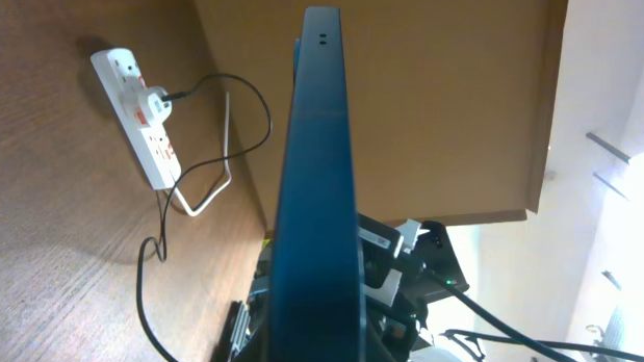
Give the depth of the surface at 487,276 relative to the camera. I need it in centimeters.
321.5 cm.
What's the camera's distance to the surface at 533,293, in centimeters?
325.2 cm.
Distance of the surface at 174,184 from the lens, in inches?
22.1 in.
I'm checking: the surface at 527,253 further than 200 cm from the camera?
Yes.
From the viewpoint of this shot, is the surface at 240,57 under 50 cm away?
No.
